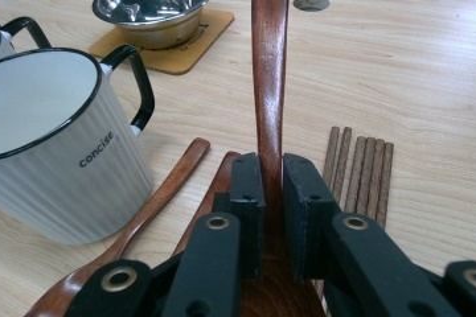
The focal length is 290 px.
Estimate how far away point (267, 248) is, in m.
0.09
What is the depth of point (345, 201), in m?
0.20
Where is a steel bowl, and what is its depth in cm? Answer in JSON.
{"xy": [158, 23], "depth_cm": 28.6}
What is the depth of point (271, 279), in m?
0.09
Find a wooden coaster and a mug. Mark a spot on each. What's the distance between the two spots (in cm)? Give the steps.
Wooden coaster: at (172, 61), depth: about 31.7 cm
Mug: at (57, 168), depth: about 13.5 cm
Gap in the image plane: about 11.2 cm
Depth gap = 31.7 - 13.5 = 18.2 cm
Total distance = sqrt(gap in the image plane^2 + depth gap^2) = sqrt(11.2^2 + 18.2^2) = 21.4 cm
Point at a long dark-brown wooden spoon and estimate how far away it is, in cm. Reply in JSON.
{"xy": [52, 304], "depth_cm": 16.0}
